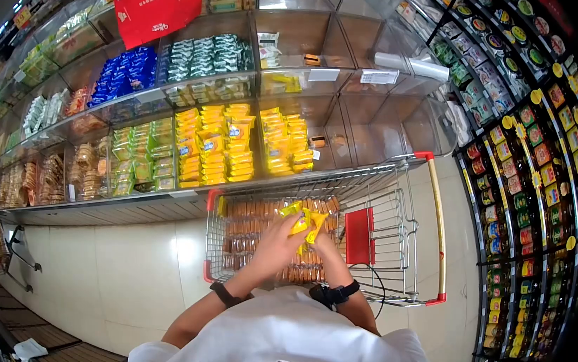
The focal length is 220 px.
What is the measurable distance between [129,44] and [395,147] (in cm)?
111.8

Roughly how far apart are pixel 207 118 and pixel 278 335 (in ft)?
2.154

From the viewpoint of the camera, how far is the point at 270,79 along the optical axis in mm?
647

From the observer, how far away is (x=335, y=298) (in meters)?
0.398

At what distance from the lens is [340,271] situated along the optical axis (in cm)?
40.3

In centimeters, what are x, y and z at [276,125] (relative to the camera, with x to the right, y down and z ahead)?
(-4.3, -19.5, 74.3)

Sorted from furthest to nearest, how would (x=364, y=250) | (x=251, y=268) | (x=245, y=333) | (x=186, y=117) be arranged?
(x=364, y=250), (x=186, y=117), (x=251, y=268), (x=245, y=333)

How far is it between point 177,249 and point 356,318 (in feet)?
4.136

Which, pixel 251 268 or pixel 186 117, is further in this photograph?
pixel 186 117

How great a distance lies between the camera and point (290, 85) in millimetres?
707

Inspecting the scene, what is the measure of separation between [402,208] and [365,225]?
183 mm

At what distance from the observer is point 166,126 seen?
667 mm

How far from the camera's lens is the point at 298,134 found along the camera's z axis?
802 mm

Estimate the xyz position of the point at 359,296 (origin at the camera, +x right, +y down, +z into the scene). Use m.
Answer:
(0.150, 0.239, 0.387)

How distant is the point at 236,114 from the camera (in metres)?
0.696

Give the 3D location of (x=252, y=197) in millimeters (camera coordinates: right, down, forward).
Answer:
(-149, 68, 891)

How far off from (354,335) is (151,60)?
90.5 cm

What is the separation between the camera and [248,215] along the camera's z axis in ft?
2.959

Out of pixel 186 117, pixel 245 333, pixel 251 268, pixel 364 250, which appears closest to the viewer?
pixel 245 333

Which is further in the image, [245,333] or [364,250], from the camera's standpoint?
[364,250]

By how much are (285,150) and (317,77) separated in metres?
0.273

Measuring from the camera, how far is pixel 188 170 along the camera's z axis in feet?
2.162
